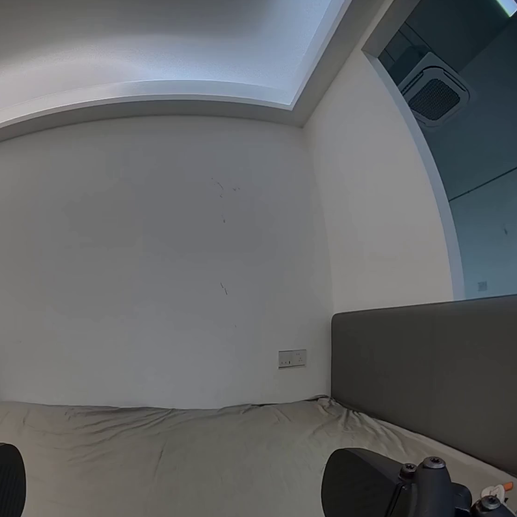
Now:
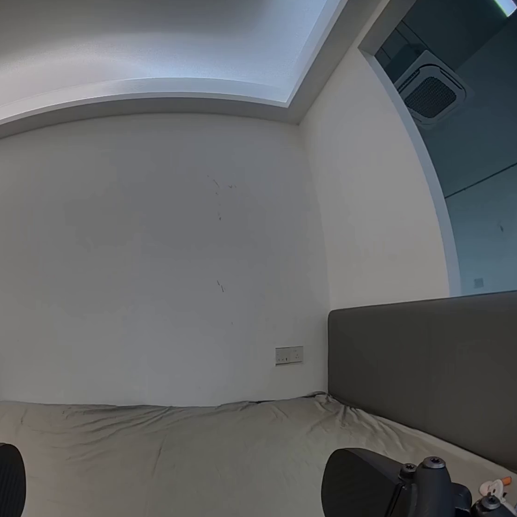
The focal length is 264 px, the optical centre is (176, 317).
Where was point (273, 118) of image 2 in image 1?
[278, 121]
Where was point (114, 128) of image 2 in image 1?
[118, 130]
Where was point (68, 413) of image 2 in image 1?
[70, 414]
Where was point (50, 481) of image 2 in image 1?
[51, 482]
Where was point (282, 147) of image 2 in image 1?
[286, 150]
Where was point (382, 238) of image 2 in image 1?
[386, 241]
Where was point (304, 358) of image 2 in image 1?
[307, 362]
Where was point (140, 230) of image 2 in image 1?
[144, 232]
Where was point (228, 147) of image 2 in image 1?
[232, 149]
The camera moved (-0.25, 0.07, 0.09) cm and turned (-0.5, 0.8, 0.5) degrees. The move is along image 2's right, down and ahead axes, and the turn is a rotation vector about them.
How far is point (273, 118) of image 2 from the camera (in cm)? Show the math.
Same point in image 1: (278, 121)
Lens distortion: too large to triangulate
Estimated depth ≈ 145.2 cm
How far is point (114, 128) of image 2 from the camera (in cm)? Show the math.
Same point in image 1: (118, 130)
Lens distortion: too large to triangulate
Estimated depth ≈ 144.0 cm
